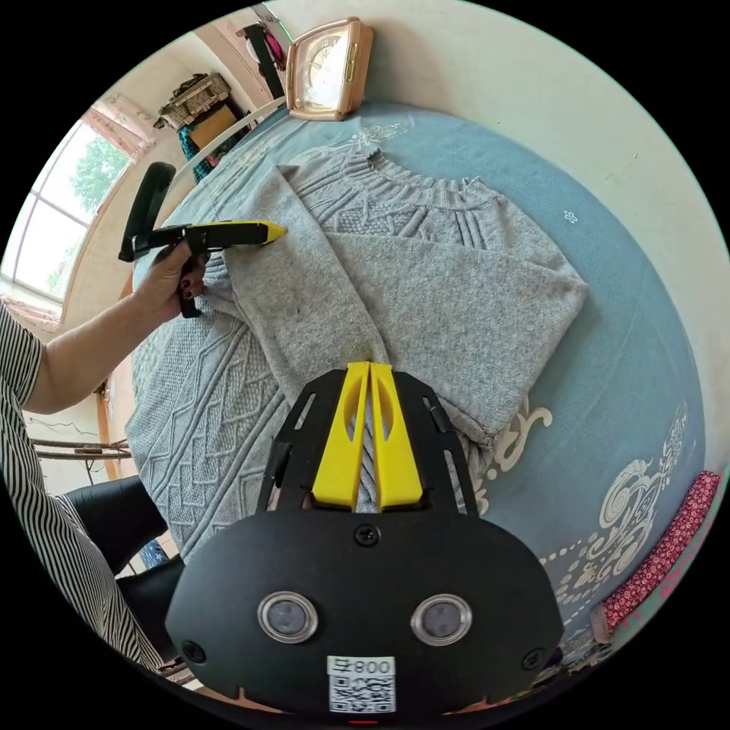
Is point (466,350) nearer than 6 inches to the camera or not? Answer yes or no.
no
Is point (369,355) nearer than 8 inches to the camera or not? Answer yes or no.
no
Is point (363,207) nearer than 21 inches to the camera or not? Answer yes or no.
yes
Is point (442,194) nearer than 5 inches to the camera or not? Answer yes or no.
no
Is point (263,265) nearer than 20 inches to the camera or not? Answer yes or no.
yes
